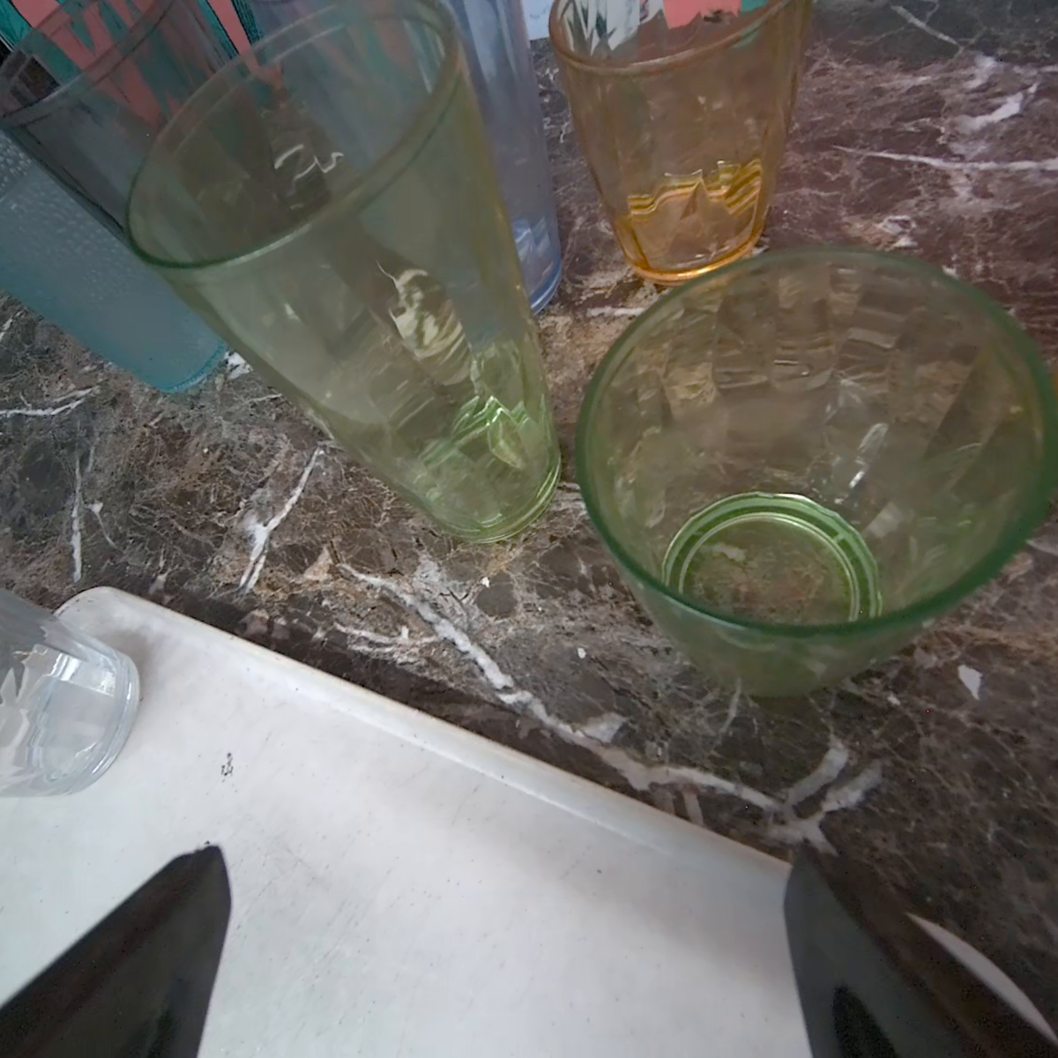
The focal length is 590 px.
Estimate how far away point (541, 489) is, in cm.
22.3
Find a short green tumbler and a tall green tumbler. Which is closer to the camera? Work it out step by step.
Short green tumbler: at (811, 465), depth ≈ 18.1 cm
Tall green tumbler: at (317, 218), depth ≈ 10.9 cm
Depths: 10.9 < 18.1
Closer to the camera: tall green tumbler
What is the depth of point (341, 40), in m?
0.147
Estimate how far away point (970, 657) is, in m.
0.168
